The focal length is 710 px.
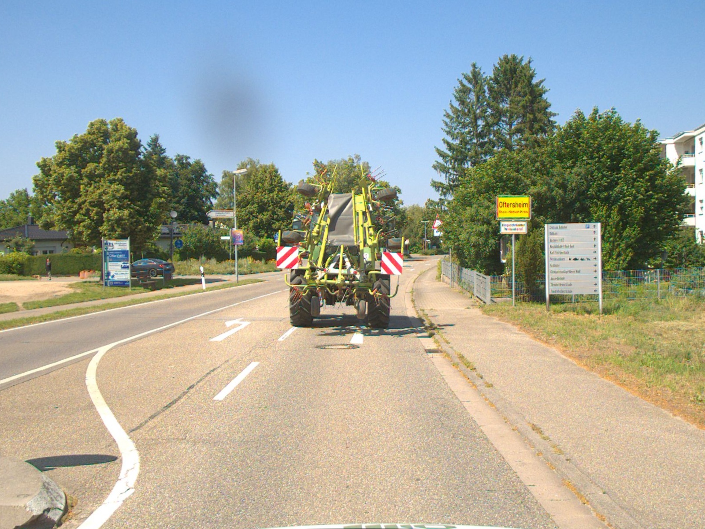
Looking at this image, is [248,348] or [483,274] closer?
[248,348]

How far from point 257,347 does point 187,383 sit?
12.6ft

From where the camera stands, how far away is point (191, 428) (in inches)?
261

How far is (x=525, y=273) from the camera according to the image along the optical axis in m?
21.6

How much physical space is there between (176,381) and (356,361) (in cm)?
306

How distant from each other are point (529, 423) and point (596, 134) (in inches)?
779

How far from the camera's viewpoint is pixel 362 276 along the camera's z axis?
14414 mm

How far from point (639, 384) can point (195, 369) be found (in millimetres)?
5818

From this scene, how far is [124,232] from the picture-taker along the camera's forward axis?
40.5 metres

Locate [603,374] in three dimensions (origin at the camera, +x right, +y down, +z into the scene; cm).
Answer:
(322, 135, 909)

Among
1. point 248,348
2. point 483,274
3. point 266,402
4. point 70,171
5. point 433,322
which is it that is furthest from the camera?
point 70,171

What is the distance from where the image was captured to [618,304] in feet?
64.5

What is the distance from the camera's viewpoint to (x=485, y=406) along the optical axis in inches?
304

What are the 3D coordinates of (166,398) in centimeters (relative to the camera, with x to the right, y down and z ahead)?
(-207, 143, 797)

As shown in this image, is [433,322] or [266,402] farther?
[433,322]

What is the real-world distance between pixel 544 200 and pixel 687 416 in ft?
62.5

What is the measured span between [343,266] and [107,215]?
95.4 ft

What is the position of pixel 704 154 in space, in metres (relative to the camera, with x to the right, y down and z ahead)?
(32.18, -9.55, 64.46)

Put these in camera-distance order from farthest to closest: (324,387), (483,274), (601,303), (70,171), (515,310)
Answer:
(70,171), (483,274), (601,303), (515,310), (324,387)

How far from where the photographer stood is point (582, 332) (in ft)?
46.0

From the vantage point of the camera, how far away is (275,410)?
24.1ft

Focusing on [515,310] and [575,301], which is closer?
[515,310]

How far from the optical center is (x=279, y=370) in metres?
10.1
